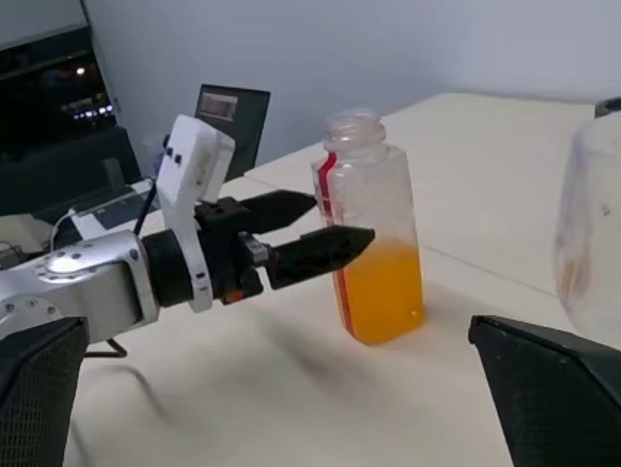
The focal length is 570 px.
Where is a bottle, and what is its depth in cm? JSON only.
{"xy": [363, 178], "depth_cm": 35.5}
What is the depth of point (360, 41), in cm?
92.9
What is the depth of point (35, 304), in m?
0.311
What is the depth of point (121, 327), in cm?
33.6
